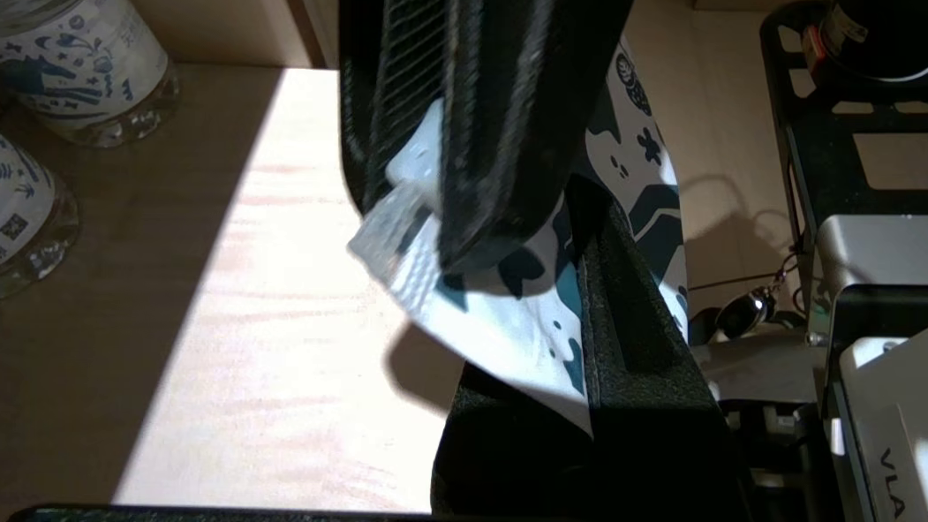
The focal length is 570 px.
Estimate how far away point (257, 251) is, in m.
0.23
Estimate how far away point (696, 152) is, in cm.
117.3
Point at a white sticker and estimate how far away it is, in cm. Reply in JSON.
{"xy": [80, 65], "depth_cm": 22.1}
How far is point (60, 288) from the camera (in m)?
0.22
